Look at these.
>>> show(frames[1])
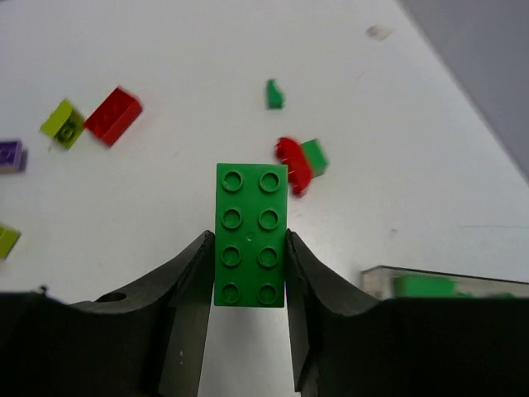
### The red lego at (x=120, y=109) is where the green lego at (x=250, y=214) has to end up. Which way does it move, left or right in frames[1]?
left

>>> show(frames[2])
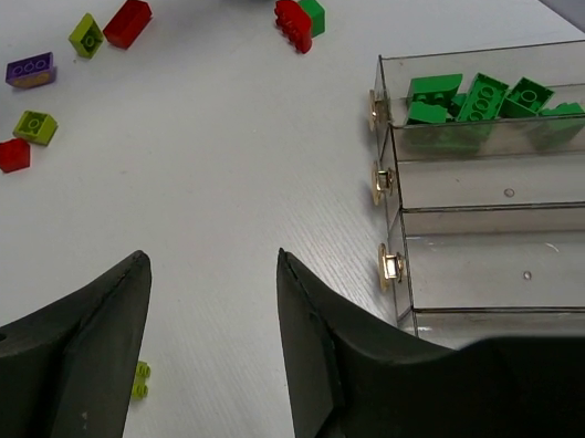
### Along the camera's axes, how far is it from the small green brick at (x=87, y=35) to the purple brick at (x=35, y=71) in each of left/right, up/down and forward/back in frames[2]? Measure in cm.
left by 6.6, down by 4.6, back by 0.2

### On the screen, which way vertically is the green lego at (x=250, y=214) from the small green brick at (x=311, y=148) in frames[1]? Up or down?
down

